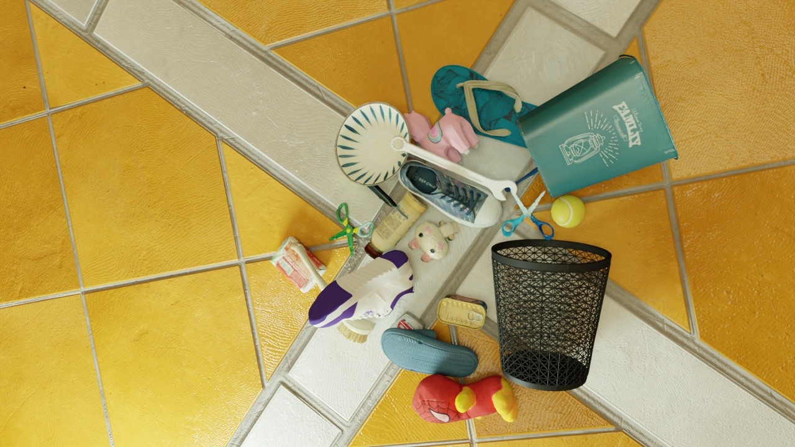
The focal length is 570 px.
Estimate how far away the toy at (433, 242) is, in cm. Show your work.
Edges: (414, 231), (458, 231)
True size parallel to the image plane ≈ 9.5 cm
Apparent size = 458 - 414 = 44 px
Distance from the camera = focal length * true size / apparent size = 570 * 9.5 / 44 = 123.1 cm
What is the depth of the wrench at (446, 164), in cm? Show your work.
Edges: (390, 144), (515, 194)
True size parallel to the image plane ≈ 27.0 cm
Apparent size = sqrt((515 - 390)^2 + (194 - 144)^2) = 135 px
Distance from the camera = focal length * true size / apparent size = 570 * 27.0 / 135 = 114.0 cm
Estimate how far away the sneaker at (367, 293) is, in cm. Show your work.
Edges: (310, 324), (412, 269)
True size parallel to the image plane ≈ 24.6 cm
Apparent size = sqrt((412 - 310)^2 + (324 - 269)^2) = 116 px
Distance from the camera = focal length * true size / apparent size = 570 * 24.6 / 116 = 120.9 cm
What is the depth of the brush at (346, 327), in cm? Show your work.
Edges: (291, 245), (370, 332)
True size parallel to the image plane ≈ 26.0 cm
Apparent size = sqrt((370 - 291)^2 + (332 - 245)^2) = 118 px
Distance from the camera = focal length * true size / apparent size = 570 * 26.0 / 118 = 125.6 cm
